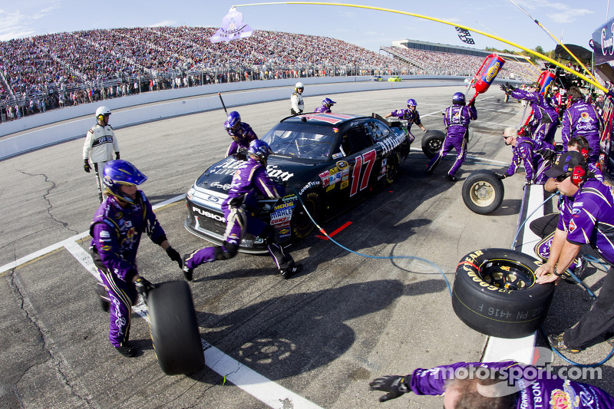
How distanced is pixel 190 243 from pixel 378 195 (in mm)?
3860

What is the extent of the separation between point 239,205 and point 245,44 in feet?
144

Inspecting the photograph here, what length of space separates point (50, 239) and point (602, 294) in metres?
7.54

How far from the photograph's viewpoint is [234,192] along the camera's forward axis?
4.34m

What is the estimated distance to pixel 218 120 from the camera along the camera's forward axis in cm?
1777

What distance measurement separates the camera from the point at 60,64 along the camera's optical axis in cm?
3080

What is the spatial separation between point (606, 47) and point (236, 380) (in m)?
5.62

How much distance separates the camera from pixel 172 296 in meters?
2.94

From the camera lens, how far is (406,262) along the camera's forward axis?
16.1 ft

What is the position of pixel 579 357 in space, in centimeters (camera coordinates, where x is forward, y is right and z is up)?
(328, 253, -142)

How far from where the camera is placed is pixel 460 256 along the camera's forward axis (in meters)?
5.05

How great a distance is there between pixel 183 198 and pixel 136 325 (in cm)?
395

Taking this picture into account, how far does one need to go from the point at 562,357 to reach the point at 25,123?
24.8 metres

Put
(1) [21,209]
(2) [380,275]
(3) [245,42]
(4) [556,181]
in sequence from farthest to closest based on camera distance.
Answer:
(3) [245,42], (1) [21,209], (2) [380,275], (4) [556,181]

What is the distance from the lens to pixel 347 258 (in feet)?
16.3

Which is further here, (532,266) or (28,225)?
(28,225)

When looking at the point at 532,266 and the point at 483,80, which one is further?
the point at 483,80

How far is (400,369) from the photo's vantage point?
124 inches

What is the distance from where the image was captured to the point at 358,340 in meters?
3.52

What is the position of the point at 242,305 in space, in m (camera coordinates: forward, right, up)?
(4.04, -0.73, -1.16)

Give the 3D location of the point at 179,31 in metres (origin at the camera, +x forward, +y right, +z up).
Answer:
(43.28, -15.60, 21.17)

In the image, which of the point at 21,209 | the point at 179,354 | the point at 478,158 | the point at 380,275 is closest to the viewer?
the point at 179,354

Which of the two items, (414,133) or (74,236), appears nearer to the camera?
(74,236)
